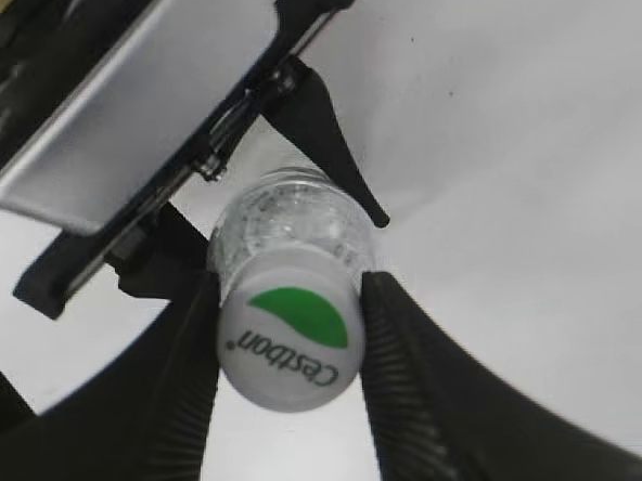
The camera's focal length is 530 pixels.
[request] Work out how far the gripper fingertips are from the white cap located at (x=286, y=335). I need it in centimetres. No need to be exact. Tell me briefly.
[reply] Around 1 cm, I'd say.
